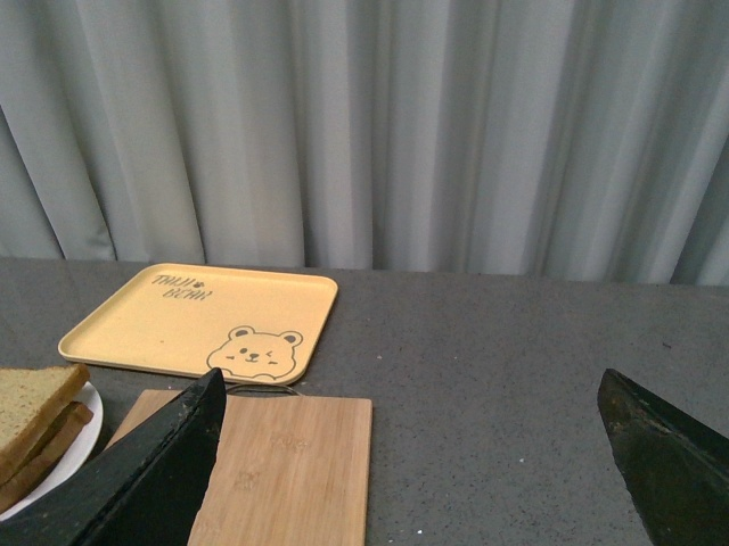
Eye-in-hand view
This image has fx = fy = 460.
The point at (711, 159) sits 61 cm from the camera.
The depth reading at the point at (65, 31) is 58 cm.
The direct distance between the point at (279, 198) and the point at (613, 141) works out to 47 cm.
